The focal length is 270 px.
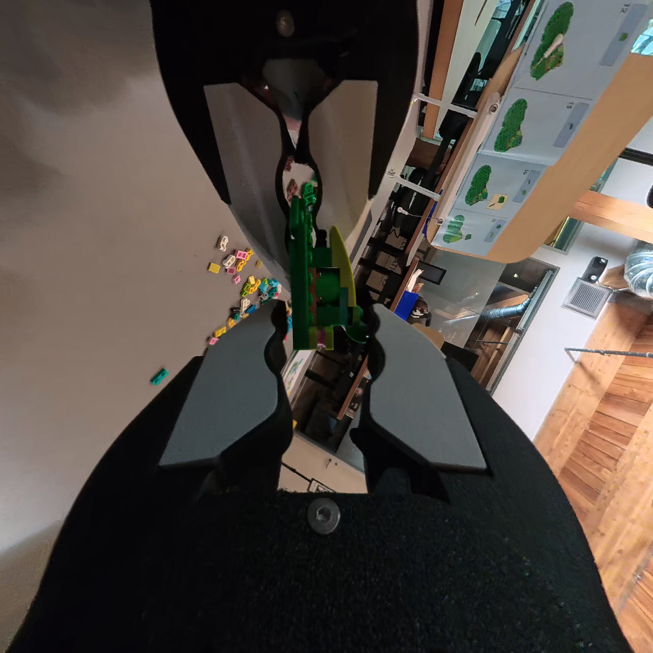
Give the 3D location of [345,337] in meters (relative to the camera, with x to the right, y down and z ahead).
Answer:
(0.131, 0.078, 1.942)

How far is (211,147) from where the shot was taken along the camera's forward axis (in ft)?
0.360

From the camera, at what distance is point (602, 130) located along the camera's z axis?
1.383 ft

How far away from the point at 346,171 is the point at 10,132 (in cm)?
14.5

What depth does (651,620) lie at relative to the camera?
6.535ft

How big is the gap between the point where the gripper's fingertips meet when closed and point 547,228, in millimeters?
629

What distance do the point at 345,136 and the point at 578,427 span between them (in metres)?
4.626

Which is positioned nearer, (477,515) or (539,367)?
(477,515)

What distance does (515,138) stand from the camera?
1.446ft

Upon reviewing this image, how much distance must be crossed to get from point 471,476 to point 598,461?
14.219ft

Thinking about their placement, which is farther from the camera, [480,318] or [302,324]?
[480,318]

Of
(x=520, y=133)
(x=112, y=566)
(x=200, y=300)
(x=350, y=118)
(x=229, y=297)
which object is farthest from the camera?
(x=520, y=133)

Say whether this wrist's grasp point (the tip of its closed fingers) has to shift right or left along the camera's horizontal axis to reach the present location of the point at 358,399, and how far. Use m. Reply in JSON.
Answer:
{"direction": "right", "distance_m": 0.248}

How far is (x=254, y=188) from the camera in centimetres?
11.8

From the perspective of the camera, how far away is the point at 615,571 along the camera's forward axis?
7.302 feet

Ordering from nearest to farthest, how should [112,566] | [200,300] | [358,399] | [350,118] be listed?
[112,566], [350,118], [200,300], [358,399]

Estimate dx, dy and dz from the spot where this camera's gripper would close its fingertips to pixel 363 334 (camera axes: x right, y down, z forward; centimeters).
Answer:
(1.6, 1.3, -2.5)

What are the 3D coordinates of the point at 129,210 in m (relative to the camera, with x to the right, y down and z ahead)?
(-0.125, -0.074, 0.174)

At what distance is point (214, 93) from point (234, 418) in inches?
4.55

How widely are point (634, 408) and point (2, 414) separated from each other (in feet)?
14.469

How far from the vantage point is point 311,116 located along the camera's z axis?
106mm

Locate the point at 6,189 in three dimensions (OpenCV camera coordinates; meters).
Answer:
(-0.144, -0.062, 0.123)

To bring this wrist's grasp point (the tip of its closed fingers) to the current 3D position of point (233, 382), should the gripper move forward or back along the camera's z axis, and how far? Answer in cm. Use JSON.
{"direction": "back", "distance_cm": 6.1}

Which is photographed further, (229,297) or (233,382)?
(229,297)

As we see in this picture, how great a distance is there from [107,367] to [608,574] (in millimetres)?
3768

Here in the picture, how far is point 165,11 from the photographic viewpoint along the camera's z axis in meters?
0.090

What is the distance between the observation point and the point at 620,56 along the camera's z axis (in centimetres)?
36.2
